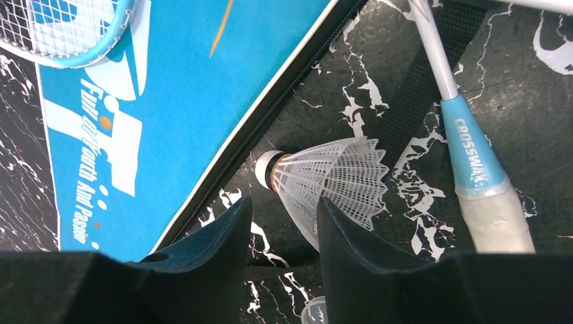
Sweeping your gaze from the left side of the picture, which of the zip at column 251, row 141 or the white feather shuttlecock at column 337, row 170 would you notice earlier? the zip
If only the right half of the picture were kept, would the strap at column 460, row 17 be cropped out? no
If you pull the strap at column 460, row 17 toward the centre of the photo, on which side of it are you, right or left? left
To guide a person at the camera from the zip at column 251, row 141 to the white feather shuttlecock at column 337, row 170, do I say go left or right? right
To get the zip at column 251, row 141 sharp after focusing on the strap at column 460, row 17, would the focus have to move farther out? yes
